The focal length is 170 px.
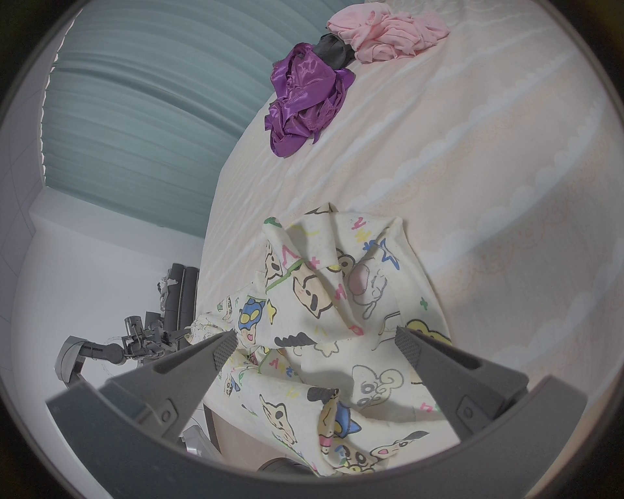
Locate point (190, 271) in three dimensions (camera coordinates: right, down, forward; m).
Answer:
(-1.542, 0.274, 1.863)

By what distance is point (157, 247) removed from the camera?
1.680 meters

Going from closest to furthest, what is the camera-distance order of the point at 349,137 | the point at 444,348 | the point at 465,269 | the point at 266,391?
the point at 444,348
the point at 465,269
the point at 266,391
the point at 349,137

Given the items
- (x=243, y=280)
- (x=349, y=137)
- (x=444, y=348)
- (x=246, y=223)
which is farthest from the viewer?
(x=246, y=223)

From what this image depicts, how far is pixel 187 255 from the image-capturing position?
1959 millimetres

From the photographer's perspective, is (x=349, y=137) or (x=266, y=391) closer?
(x=266, y=391)

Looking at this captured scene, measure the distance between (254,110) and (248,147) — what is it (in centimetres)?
83.4

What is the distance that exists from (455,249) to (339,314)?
87mm

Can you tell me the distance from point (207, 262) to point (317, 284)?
64.0 centimetres

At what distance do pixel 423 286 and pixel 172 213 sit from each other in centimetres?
248.7

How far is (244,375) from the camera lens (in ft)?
0.481

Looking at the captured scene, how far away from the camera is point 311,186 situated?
0.723ft

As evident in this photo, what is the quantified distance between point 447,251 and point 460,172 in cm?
6.1

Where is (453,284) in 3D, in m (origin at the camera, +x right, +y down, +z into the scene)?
(0.087, 0.021, 0.084)

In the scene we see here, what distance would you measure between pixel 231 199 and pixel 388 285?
588 millimetres

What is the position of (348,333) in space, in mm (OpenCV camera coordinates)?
(24, 56, 105)

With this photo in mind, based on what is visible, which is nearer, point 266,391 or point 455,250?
point 455,250

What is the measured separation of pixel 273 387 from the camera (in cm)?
11.0

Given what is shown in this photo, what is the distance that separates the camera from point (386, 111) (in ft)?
0.502

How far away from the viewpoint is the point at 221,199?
0.711 m

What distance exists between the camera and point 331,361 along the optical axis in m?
0.127

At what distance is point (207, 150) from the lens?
1265 mm

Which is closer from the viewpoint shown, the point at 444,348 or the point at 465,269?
the point at 444,348
